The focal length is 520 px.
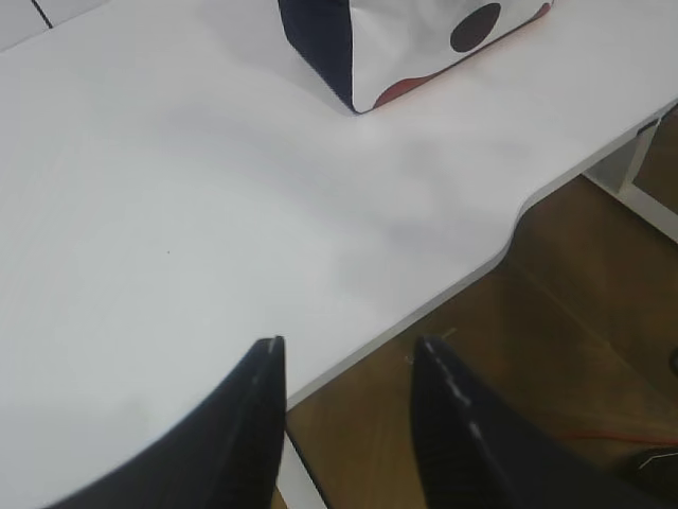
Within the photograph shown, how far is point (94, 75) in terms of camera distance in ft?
1.86

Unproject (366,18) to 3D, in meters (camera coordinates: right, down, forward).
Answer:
(0.020, -0.163, 0.390)

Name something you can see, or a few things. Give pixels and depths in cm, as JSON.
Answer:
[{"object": "white table leg", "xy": [652, 206], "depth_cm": 118.2}]

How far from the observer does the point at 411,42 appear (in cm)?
40.9

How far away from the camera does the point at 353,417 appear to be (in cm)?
103.8

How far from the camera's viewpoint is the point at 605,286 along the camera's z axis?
3.702 feet

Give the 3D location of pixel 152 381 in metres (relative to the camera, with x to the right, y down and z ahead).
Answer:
(-0.126, 0.097, 0.354)

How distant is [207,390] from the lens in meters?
0.34

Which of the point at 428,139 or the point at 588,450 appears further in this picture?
the point at 588,450

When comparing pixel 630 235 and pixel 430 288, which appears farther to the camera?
pixel 630 235

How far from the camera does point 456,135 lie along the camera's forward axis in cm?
43.8

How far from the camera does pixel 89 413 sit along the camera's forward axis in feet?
1.14

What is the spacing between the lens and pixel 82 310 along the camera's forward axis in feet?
1.29

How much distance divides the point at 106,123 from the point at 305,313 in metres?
0.30

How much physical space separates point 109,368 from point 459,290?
0.818ft

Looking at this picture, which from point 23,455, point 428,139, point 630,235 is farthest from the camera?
point 630,235

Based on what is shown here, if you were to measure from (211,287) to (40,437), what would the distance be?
0.470 feet

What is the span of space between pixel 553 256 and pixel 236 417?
121.3 cm
